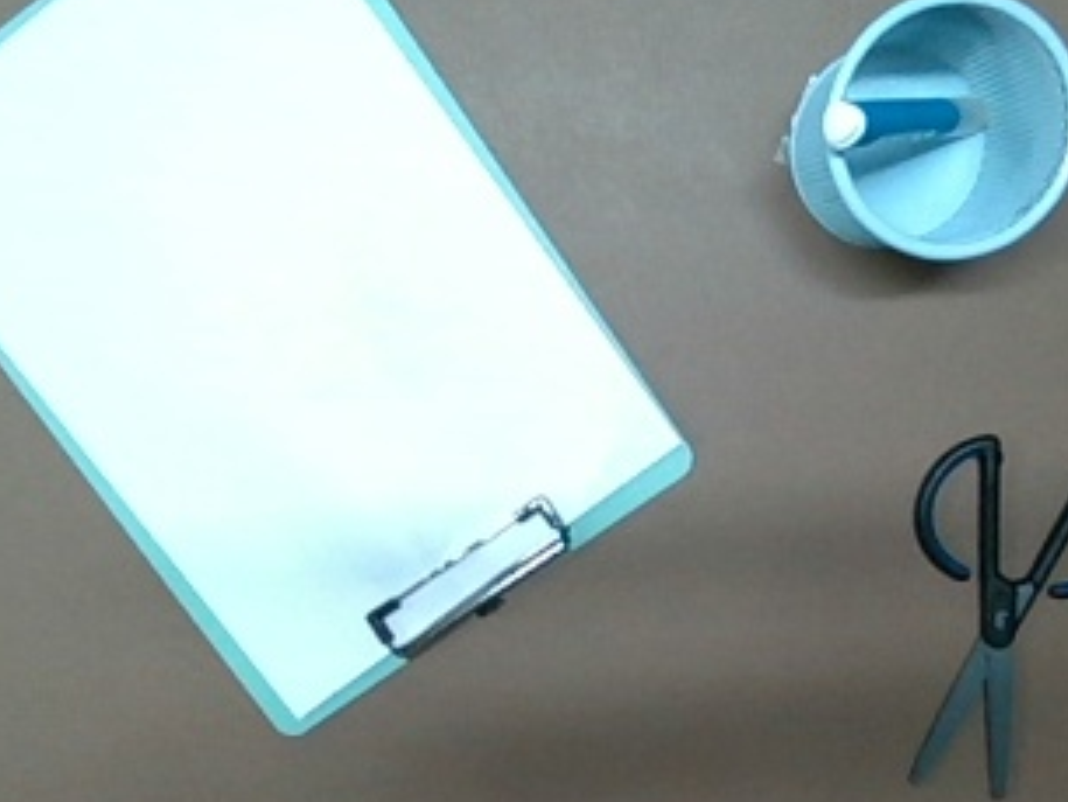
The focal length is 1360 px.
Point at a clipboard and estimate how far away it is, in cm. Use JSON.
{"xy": [208, 201], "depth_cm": 56.4}
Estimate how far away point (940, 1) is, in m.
0.458
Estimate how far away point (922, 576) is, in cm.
59.6
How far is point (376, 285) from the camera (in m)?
0.570
